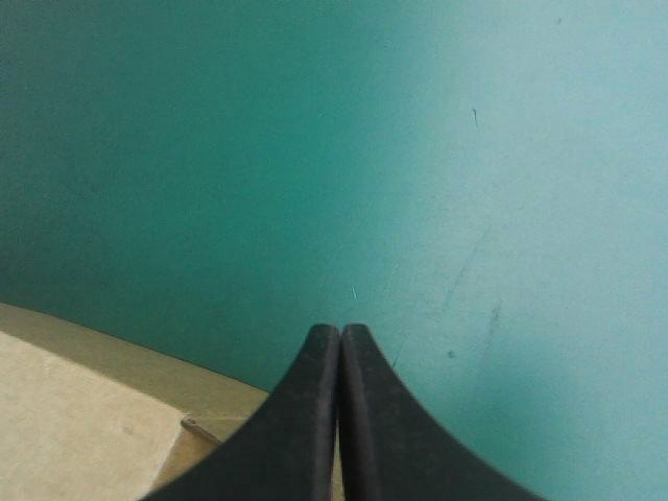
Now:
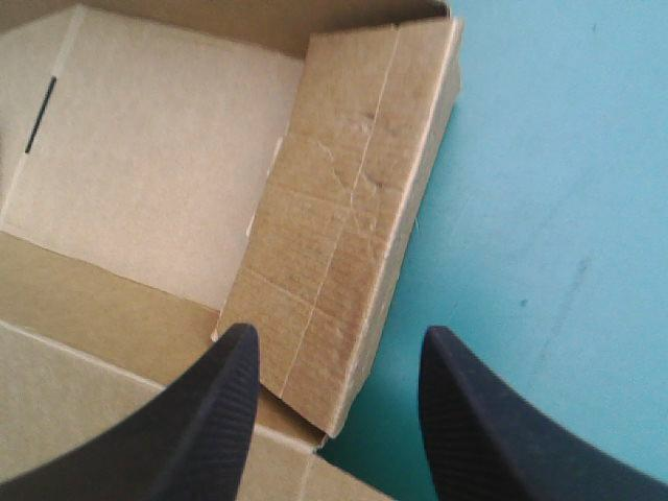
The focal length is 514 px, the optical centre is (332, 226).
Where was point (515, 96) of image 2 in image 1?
[419, 180]
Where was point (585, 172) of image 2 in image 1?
[484, 234]
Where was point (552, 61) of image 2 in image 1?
[445, 148]
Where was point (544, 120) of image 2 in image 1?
[445, 196]
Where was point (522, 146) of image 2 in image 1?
[431, 219]
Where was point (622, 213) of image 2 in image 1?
[519, 263]
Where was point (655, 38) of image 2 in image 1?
[523, 117]
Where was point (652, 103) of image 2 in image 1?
[529, 170]
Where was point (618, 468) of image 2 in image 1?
on the gripper
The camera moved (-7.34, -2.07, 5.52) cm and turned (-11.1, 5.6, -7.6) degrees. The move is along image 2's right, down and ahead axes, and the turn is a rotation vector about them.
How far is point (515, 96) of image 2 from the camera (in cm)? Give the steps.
Same point in image 1: (419, 180)
Lens distortion: small
With the camera's turn undone = (419, 180) rotated by (11.1, -5.6, 7.6) degrees = (382, 87)
Disparity in x = 382 - 515 = -133 px
Pixels from centre = 382 - 332 = 50 px
Depth = (focal length × move right - pixels from centre × move ahead) / disparity = (514 × (-7.34) - 50 × 5.52) / (-133) = (-3772.76 - 276) / (-133) = -4048.76 / (-133) = 30.4 cm
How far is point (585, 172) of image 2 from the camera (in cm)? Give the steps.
Same point in image 1: (484, 234)
Lens distortion: small
With the camera's turn undone = (484, 234) rotated by (11.1, -5.6, 7.6) degrees = (436, 151)
Disparity in x = 436 - 585 = -149 px
Pixels from centre = 436 - 332 = 104 px
Depth = (focal length × move right - pixels from centre × move ahead) / disparity = (514 × (-7.34) - 104 × 5.52) / (-149) = (-3772.76 - 574.08) / (-149) = -4346.84 / (-149) = 29.2 cm
